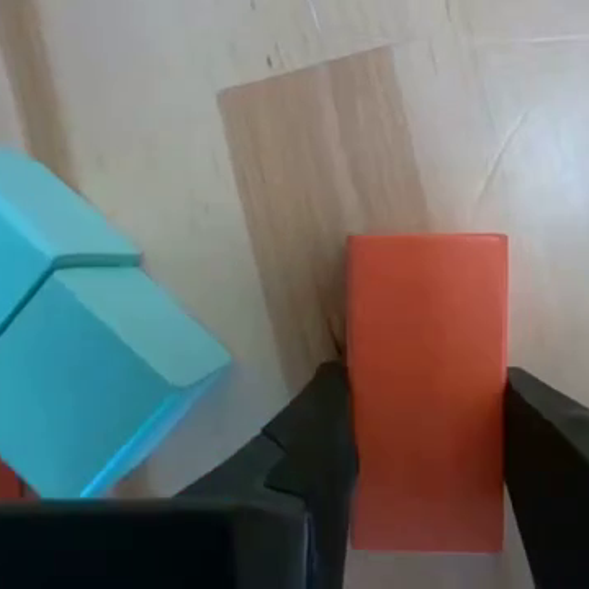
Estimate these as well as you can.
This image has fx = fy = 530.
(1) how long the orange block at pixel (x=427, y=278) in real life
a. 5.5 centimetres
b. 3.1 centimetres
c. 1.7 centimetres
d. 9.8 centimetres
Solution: a
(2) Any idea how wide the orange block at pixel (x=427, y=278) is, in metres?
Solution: 0.026 metres
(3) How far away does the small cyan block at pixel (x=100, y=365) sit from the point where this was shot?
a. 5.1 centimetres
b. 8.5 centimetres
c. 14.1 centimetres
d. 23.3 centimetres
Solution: b
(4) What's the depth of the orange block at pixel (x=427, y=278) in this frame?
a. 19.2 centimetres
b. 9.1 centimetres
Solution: b
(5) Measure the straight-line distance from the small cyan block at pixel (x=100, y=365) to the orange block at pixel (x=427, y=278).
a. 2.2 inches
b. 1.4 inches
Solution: a
